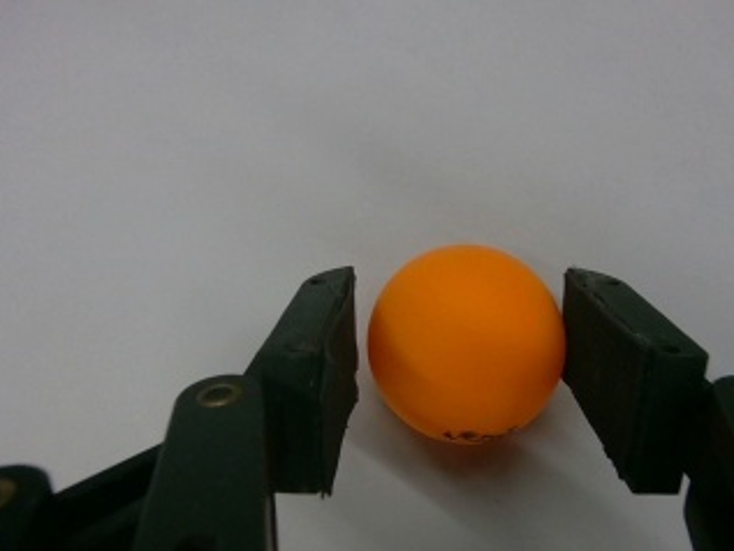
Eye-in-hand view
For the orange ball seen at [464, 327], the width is 3 centimeters.
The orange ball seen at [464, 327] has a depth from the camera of 8 centimeters.
